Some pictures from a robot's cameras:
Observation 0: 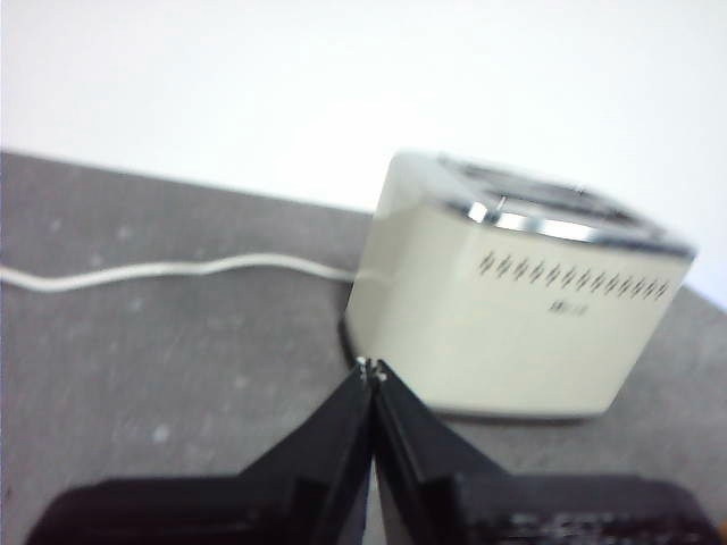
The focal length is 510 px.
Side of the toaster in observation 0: right.
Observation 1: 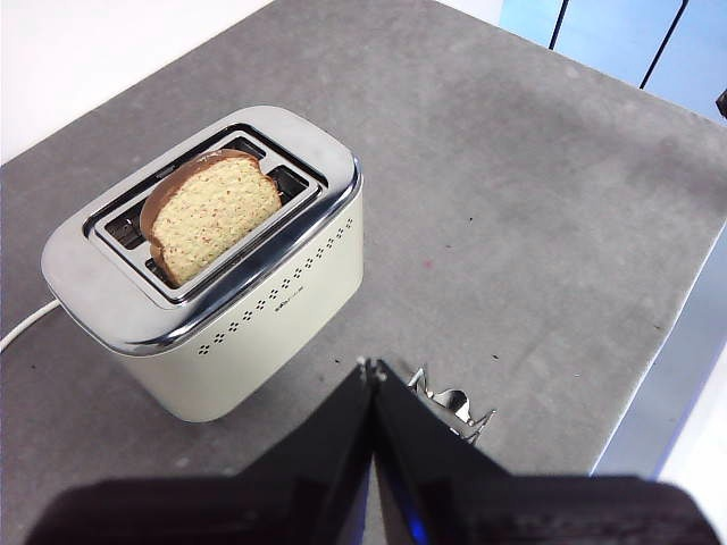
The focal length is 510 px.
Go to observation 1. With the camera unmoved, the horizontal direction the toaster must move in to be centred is right.
